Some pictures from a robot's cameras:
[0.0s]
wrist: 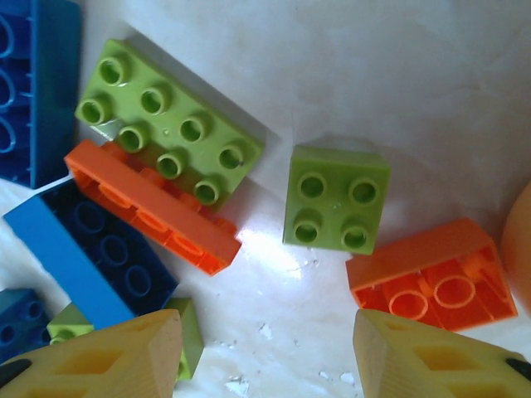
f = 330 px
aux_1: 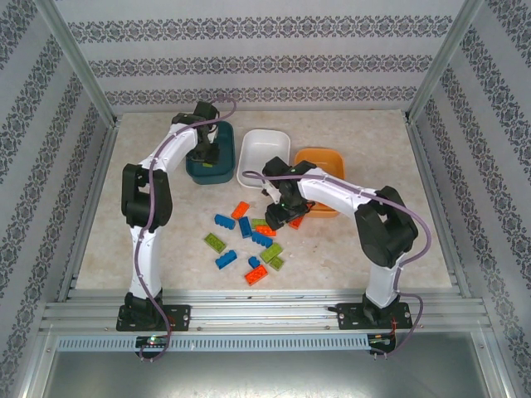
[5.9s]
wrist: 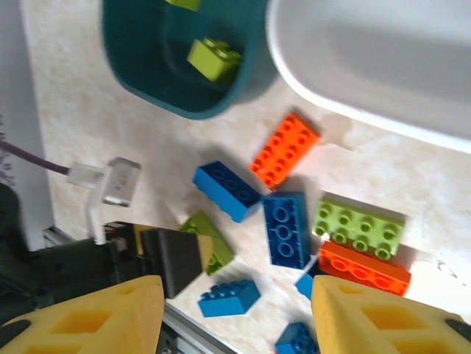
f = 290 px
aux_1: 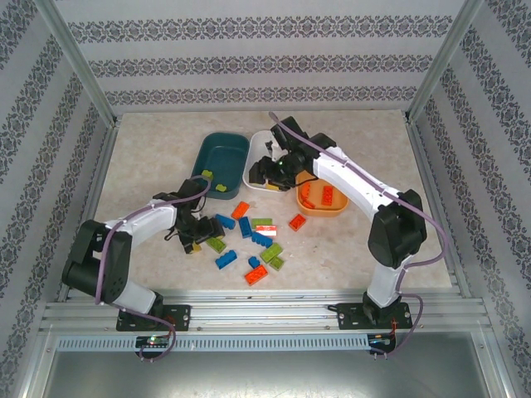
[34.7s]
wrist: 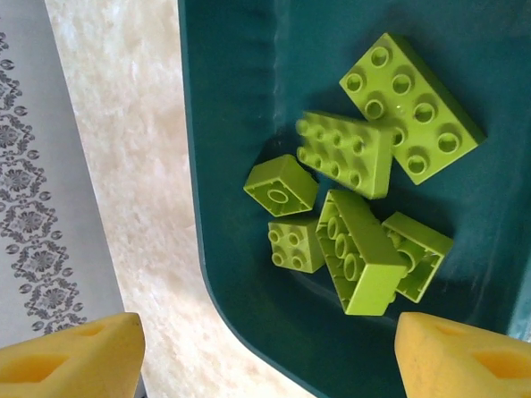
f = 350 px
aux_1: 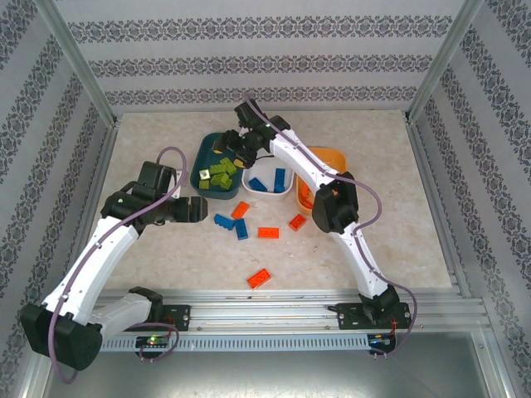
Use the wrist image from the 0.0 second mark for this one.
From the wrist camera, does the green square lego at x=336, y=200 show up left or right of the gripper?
right
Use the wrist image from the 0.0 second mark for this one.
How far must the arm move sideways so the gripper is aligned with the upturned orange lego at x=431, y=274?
5.6 centimetres right
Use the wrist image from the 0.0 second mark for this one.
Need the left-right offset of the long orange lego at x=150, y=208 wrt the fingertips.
3.8 centimetres left
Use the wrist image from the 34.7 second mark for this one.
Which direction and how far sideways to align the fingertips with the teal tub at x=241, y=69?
1.5 centimetres left
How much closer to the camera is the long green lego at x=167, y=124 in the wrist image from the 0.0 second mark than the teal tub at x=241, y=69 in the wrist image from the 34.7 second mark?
8.9 centimetres
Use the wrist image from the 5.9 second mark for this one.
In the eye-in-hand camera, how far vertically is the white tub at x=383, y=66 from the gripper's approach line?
5.7 centimetres up
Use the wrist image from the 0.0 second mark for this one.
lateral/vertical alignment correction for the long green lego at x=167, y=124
3.5 centimetres left, 4.7 centimetres up
